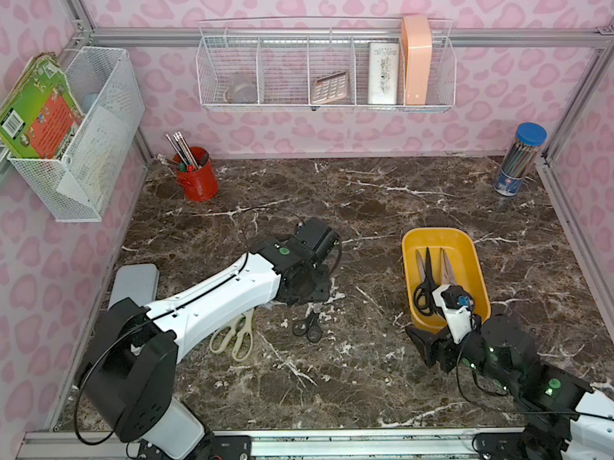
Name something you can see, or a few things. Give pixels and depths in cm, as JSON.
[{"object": "medium black scissors", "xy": [308, 327], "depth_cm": 90.5}, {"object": "red pen bucket", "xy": [201, 184], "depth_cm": 115.2}, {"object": "blue lid pencil tube", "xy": [520, 158], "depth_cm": 103.8}, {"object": "white card on shelf", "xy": [383, 71], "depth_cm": 94.4}, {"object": "pens in bucket", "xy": [188, 162], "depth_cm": 110.2}, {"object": "pink box on shelf", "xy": [416, 35], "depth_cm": 82.9}]
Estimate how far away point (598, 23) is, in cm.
96.4
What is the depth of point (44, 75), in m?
0.735
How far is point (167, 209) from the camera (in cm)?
111.9
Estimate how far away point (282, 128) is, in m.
1.206
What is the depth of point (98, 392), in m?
0.453
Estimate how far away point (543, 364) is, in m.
0.647
